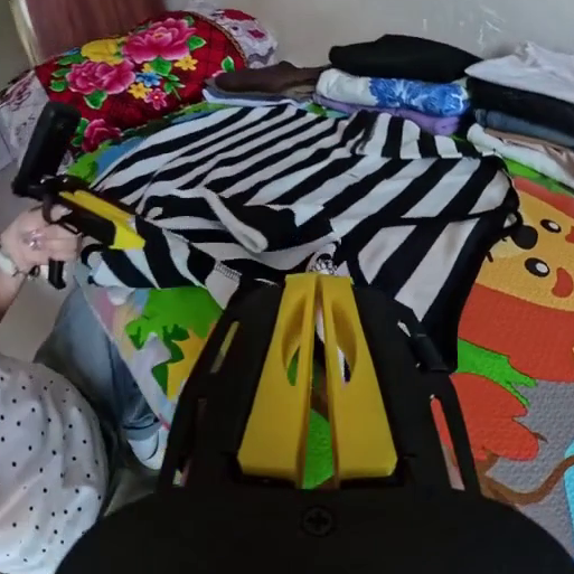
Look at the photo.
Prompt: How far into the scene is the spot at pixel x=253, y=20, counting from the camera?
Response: ~40.9 in

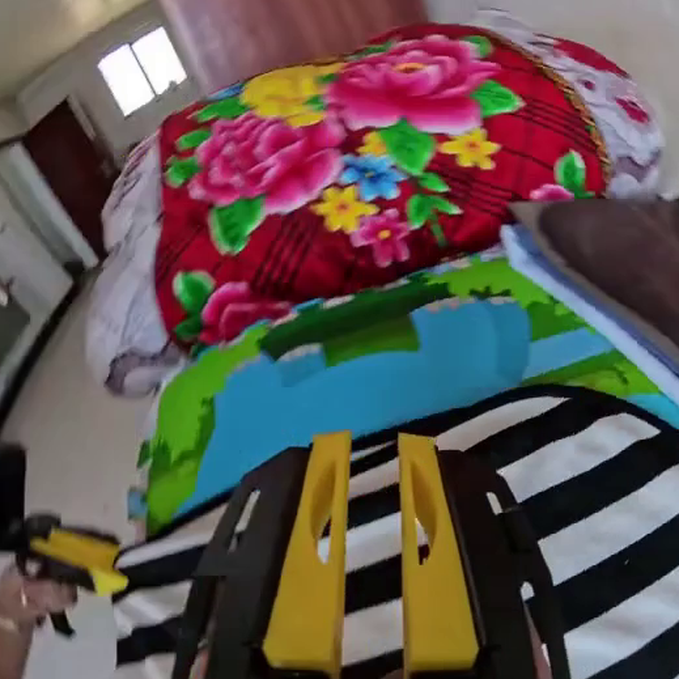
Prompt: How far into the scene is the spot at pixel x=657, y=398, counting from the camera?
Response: ~10.9 in

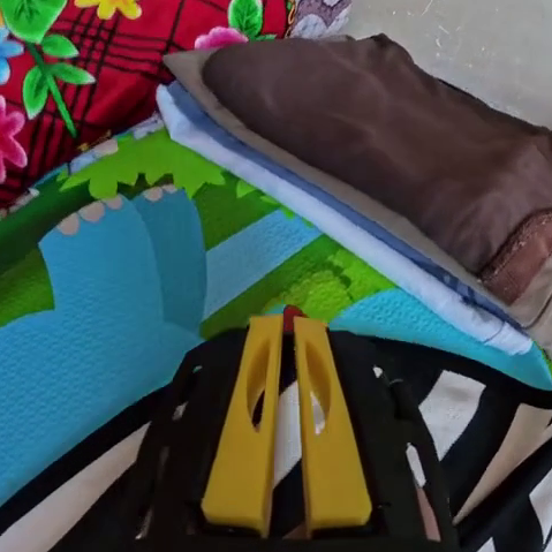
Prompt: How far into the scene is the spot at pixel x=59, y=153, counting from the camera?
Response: ~10.9 in

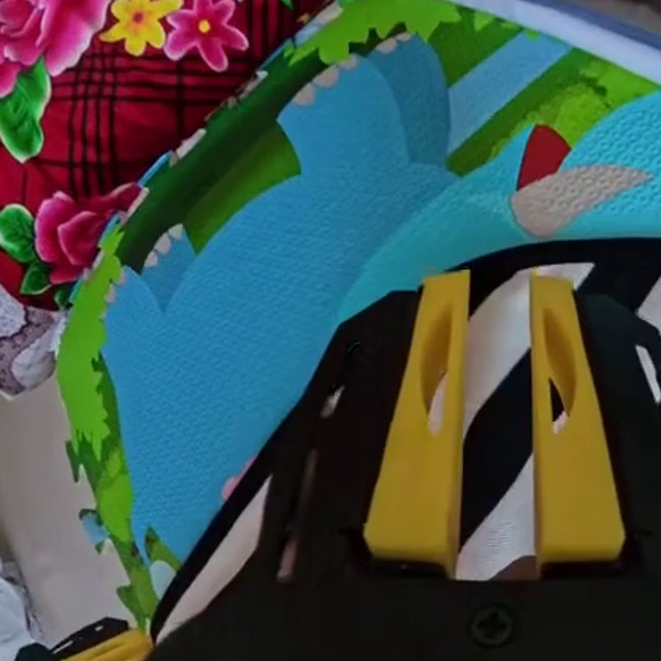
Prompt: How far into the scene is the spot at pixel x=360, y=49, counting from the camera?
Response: ~13.6 in

